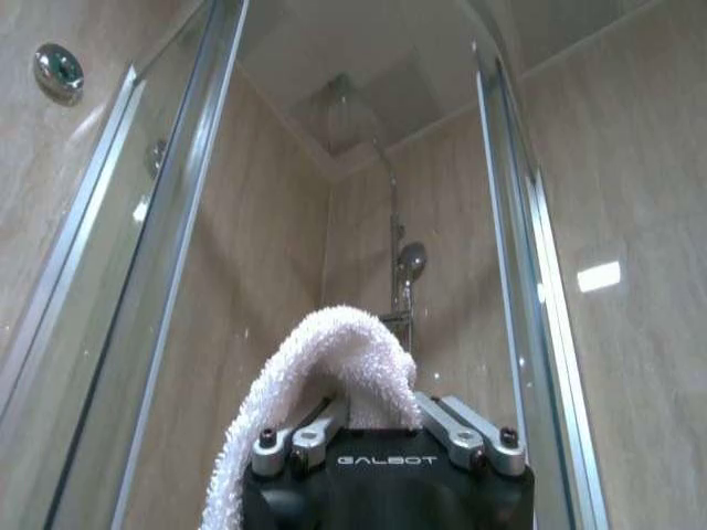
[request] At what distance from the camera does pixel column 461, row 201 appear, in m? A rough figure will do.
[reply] 1.27 m
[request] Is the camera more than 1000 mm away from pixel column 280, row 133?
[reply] yes
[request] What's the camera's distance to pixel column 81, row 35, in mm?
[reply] 959 mm
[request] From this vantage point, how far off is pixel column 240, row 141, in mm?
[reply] 1313 mm
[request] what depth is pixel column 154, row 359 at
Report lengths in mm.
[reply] 446 mm
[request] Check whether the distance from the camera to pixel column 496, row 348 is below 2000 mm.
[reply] yes
